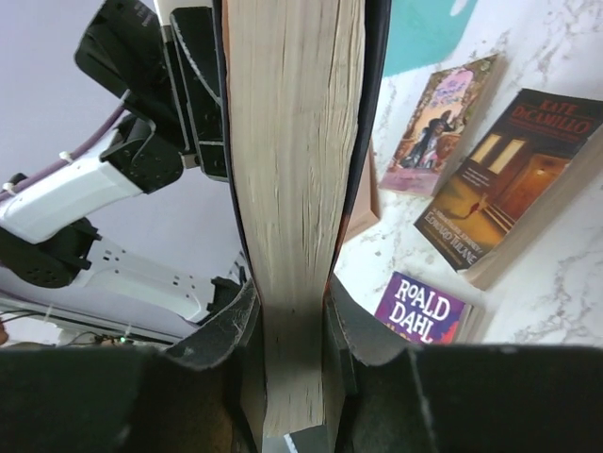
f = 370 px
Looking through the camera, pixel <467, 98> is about 47.0 cm away.
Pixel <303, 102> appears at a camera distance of 8.6 cm.
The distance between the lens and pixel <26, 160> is 72.7 cm.
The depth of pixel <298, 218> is 9.9 cm.
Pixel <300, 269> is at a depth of 10.6 cm.
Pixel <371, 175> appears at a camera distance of 60.2 cm.
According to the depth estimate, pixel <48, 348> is 3.5 cm from the camera.
